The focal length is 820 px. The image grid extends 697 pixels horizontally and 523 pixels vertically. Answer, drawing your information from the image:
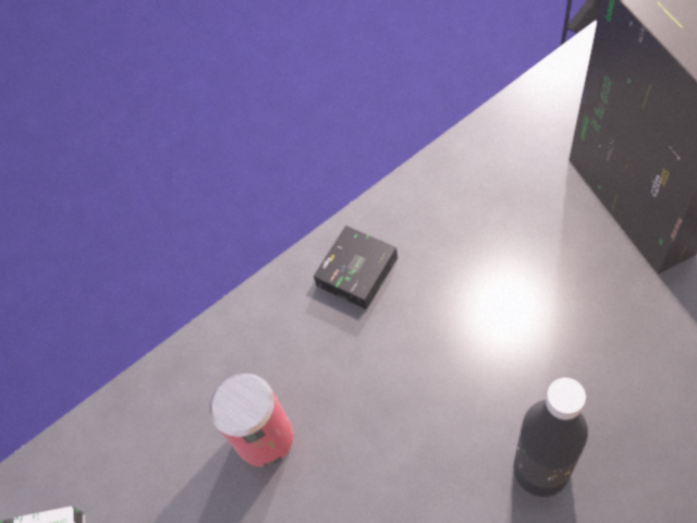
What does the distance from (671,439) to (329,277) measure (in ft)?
1.382

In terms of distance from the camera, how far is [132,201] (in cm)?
221.6

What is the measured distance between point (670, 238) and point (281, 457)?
1.614 ft

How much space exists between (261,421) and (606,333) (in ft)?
1.346

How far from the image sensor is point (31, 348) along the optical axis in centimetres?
203.5

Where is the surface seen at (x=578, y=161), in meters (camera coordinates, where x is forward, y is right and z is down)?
(1.037, 0.290, -0.126)

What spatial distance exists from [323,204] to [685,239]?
1.305 metres

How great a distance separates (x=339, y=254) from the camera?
1.004 metres

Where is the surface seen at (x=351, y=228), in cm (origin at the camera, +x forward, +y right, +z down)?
(102.0, 0.3, -4.1)

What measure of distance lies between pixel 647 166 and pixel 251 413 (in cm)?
49.3

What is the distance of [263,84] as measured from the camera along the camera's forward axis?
7.749ft

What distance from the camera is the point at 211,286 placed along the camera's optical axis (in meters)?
2.061

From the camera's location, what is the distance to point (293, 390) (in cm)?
95.6

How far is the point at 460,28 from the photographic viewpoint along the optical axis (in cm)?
237.8

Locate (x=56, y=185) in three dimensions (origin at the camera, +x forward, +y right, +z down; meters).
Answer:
(2.270, -0.805, -0.208)

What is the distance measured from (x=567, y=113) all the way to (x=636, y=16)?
1.058 ft

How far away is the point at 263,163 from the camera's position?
7.301 ft

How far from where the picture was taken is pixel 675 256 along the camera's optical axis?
0.950 metres
